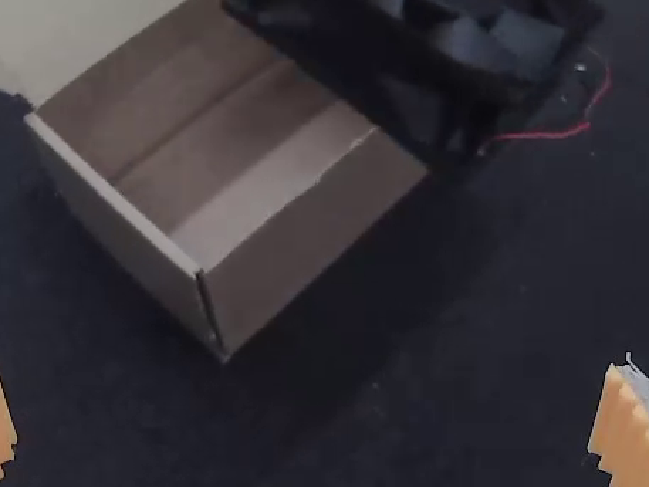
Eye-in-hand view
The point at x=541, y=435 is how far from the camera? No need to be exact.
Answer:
roughly 36 cm
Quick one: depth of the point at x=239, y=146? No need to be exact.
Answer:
roughly 44 cm
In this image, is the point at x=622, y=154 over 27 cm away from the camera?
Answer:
yes
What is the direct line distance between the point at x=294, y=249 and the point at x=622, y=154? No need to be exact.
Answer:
roughly 22 cm
